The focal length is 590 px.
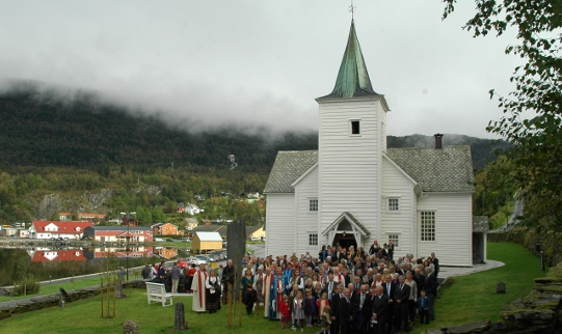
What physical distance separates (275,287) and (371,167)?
1564 centimetres

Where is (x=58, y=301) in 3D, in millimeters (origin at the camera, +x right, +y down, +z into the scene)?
(-9085, 5498, 24068)

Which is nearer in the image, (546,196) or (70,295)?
(546,196)

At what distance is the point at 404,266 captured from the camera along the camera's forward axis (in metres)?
19.1

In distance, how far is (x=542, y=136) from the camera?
37.3 feet

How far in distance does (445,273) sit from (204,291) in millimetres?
14693

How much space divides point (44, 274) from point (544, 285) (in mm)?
53352

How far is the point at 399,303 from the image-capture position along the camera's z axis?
52.3ft

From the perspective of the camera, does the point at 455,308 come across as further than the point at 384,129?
No

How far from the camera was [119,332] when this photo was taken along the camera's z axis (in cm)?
1728

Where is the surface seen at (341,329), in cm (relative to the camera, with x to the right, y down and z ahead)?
(157, 424, 1555)

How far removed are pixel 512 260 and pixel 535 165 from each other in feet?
74.0

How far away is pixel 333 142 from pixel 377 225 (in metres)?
5.24

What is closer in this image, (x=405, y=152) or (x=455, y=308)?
(x=455, y=308)

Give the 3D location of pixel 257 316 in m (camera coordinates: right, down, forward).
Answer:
(-0.79, 4.98, 19.74)

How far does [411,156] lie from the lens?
38.6 m

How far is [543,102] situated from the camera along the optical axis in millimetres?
13799

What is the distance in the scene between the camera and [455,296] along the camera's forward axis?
71.1 feet

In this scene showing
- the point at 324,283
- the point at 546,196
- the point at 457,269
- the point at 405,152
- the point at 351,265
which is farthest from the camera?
the point at 405,152

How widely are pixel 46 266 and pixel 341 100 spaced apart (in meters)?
50.0

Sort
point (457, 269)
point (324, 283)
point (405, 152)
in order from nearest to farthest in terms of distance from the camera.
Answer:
point (324, 283) < point (457, 269) < point (405, 152)

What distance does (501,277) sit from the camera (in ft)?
84.2

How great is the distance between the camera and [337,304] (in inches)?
619
